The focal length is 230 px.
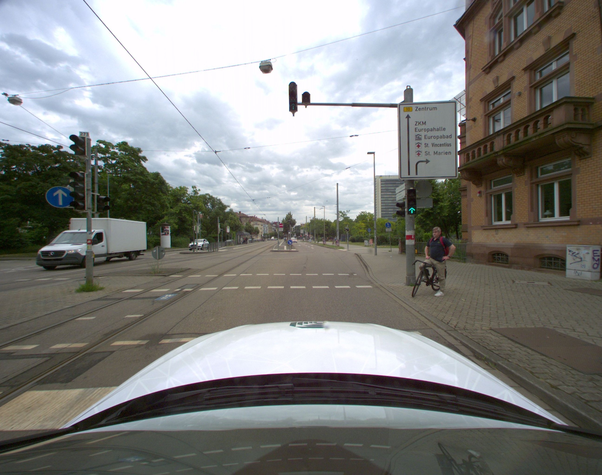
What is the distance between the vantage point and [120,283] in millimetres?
7840

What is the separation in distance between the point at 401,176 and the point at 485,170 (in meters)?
6.81

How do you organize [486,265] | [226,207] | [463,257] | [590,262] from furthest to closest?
[226,207] → [463,257] → [486,265] → [590,262]

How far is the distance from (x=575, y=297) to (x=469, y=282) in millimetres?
2215

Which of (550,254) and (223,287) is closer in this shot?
(223,287)

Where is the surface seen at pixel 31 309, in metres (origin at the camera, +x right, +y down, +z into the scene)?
(-6.06, 1.60, 4.98)

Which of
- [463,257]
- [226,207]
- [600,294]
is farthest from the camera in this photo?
[226,207]

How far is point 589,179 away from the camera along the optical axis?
708 cm

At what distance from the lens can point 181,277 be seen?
935 cm

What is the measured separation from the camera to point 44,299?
5722 millimetres

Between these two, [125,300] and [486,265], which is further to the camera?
[486,265]

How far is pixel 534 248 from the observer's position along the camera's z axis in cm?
861

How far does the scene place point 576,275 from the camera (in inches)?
278

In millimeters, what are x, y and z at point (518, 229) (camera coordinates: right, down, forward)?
(8783, -284, 9300)

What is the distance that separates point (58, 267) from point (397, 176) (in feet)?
57.4

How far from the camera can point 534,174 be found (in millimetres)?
8762

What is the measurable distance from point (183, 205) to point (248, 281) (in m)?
39.2

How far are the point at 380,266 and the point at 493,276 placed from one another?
467cm

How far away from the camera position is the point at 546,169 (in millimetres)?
9841

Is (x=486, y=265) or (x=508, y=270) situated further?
(x=486, y=265)

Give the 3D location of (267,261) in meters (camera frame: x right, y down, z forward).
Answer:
(-2.57, 1.70, 15.19)

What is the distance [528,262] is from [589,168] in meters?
3.59

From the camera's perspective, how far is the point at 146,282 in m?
8.13
